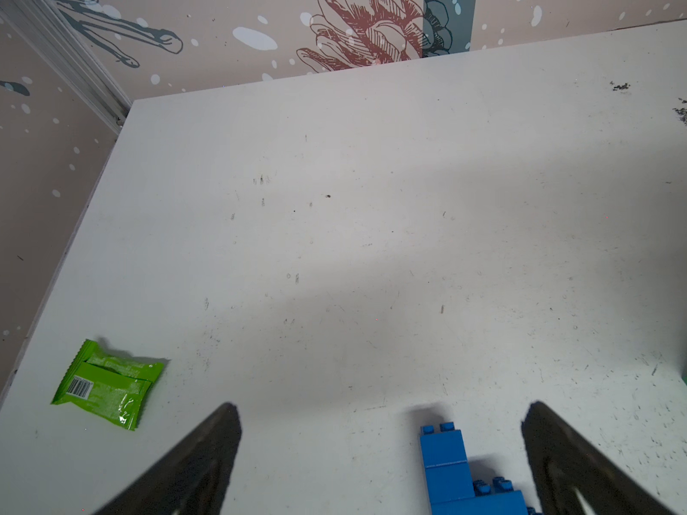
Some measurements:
How far must the jaws travel forward to reach the level of the green packet? -> 12.2 cm.
Does the end effector have to travel left to line up with the green packet? -> Yes.
